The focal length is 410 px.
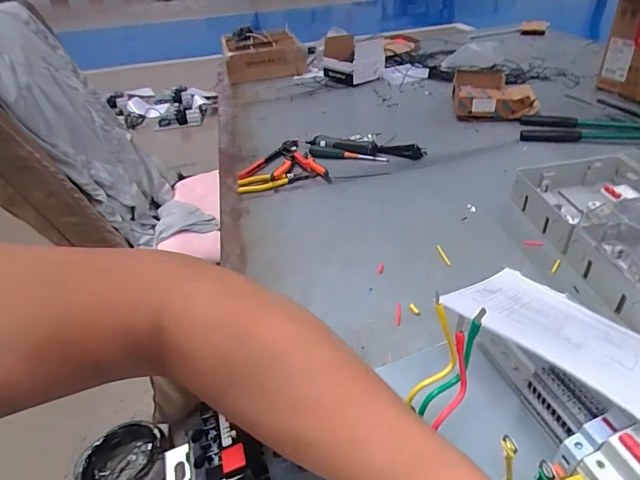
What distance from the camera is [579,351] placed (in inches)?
14.43

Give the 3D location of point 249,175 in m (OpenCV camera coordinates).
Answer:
(-0.147, -0.139, 0.891)

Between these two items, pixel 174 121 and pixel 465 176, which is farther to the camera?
pixel 174 121

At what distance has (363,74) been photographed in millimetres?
1288

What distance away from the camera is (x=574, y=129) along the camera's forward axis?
87.6 cm

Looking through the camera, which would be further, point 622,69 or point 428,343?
point 622,69

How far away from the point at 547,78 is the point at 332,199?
0.889 m

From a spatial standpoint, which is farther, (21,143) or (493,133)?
(493,133)

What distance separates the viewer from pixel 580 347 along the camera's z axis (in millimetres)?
377

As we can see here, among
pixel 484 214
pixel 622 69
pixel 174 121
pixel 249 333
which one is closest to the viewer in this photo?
pixel 249 333

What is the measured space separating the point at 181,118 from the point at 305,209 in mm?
2232

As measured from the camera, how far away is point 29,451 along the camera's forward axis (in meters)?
1.077

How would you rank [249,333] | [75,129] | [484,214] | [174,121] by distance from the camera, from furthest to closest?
[174,121] > [75,129] > [484,214] > [249,333]

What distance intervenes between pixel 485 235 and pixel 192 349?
55.7 centimetres

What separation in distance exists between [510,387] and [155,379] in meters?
0.839

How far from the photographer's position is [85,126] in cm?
91.7

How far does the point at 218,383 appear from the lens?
0.774ft

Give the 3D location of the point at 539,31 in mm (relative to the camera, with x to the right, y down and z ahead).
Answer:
(951, -903, 1671)

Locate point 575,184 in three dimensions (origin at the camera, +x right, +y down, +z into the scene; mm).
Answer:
(477, -104, 715)

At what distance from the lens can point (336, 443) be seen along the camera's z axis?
0.221 metres

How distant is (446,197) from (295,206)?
0.926ft

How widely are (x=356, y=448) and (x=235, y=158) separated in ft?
2.688

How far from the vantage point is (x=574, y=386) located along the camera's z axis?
358 millimetres
